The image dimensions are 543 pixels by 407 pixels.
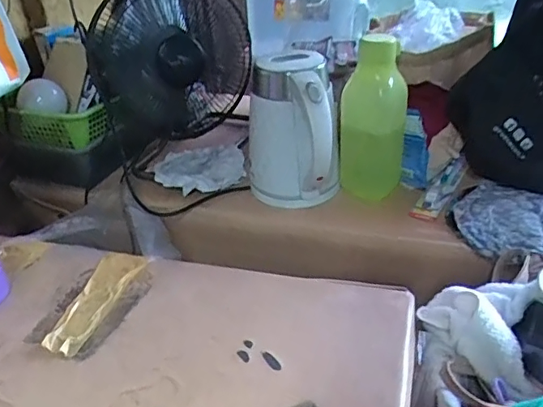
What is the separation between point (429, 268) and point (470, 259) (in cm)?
5.8

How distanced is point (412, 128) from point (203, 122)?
1.680ft

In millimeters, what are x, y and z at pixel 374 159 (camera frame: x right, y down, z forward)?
(169, -72, 834)

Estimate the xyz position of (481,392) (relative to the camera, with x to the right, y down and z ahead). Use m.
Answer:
(0.213, 0.192, 0.519)

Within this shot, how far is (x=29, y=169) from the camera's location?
0.91 meters

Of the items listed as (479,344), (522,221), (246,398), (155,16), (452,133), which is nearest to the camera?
(246,398)

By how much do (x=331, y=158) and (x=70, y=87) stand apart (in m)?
0.55

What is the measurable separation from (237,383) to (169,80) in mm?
525

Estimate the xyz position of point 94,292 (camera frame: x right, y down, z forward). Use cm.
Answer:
(-22.2, 11.1, 64.0)

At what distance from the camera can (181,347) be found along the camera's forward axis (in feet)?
1.84

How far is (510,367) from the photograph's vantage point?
0.54 metres

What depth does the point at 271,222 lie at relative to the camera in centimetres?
79.6

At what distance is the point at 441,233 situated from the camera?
0.73 metres

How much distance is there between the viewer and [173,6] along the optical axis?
3.554 feet

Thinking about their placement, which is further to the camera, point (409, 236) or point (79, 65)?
point (79, 65)

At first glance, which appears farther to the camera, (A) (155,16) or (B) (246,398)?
(A) (155,16)

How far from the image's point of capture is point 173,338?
0.57 meters

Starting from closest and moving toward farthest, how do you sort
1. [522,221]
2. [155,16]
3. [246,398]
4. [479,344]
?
1. [246,398]
2. [479,344]
3. [522,221]
4. [155,16]

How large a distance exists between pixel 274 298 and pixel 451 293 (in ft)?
0.69

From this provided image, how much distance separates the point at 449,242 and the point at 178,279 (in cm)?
37.9

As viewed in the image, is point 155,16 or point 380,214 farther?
point 155,16

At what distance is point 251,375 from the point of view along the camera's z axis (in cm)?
52.0

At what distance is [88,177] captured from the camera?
2.845 feet
